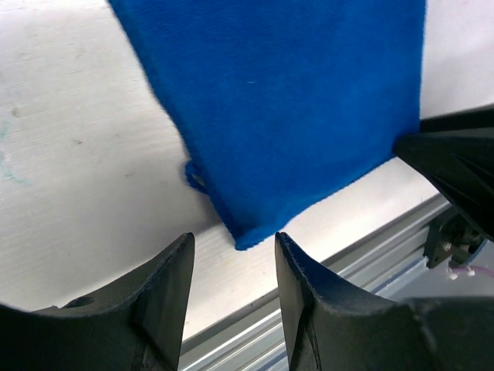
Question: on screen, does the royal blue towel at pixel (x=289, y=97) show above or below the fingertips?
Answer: above

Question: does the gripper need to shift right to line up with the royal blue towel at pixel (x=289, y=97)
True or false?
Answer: true

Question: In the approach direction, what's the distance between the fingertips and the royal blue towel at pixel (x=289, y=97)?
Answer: 5.3 centimeters

